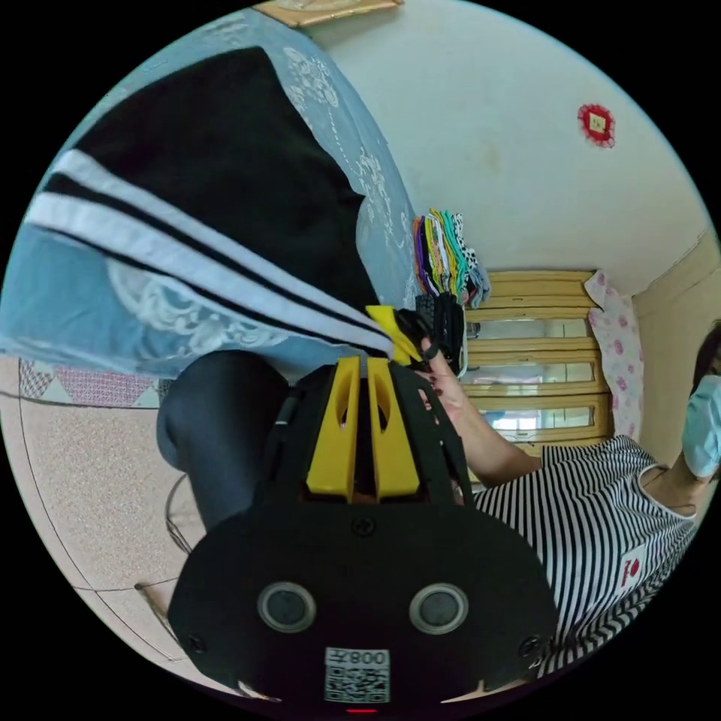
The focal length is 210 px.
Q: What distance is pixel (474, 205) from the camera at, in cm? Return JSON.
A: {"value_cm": 94.9}
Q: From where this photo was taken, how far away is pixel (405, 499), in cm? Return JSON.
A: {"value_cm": 6.1}
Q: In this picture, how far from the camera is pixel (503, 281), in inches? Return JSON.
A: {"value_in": 61.3}
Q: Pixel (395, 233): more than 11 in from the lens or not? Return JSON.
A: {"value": true}
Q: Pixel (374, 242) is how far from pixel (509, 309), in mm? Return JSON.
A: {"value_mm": 1616}
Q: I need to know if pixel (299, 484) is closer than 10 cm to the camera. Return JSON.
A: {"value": true}
